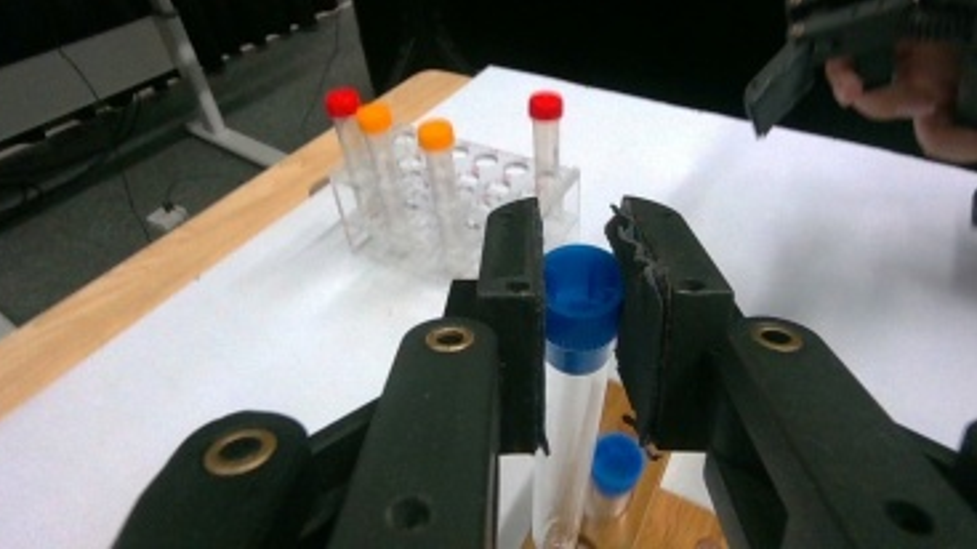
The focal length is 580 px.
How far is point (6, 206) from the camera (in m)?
1.568
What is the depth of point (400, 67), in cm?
161.7
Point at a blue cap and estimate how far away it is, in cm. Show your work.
Position in the image: (621, 459)
Edge pixels: (617, 433), (617, 494)
Size in pixels = 494 - 433 = 61 px
Actual size: about 1.8 cm
Depth = focal length * actual size / size in pixels = 580 * 1.8 / 61 = 17.1 cm
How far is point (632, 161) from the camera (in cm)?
51.9
